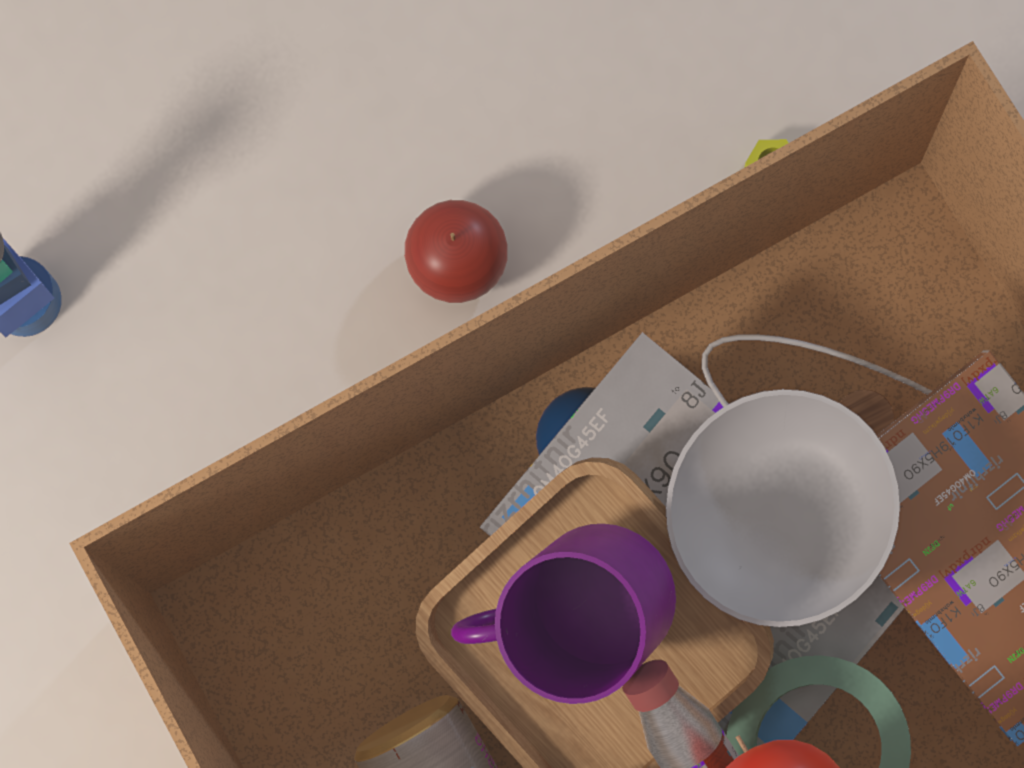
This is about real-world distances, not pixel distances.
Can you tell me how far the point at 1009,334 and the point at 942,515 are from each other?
206 mm

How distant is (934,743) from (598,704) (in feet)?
0.761

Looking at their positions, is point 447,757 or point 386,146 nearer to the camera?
point 447,757

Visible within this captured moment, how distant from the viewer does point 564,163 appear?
1.664 meters

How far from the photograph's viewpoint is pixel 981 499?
1.469 meters

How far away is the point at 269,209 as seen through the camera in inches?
65.49

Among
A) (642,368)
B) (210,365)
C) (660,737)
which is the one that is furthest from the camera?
(210,365)

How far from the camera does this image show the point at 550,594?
4.782ft

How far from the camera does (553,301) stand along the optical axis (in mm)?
1456

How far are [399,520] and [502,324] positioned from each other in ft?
0.735

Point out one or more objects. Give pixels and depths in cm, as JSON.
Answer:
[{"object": "bottle", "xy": [676, 721], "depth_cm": 140.3}, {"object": "mug", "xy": [580, 614], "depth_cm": 145.4}]

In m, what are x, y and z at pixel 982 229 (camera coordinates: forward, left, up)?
(1.600, -0.306, 0.101)

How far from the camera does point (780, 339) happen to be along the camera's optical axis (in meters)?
1.513

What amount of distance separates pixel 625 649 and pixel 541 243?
0.326 m

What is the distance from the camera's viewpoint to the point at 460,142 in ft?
5.476

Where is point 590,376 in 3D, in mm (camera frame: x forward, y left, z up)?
(1630, -52, 5)

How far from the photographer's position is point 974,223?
1610 millimetres

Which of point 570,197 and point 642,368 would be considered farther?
point 570,197
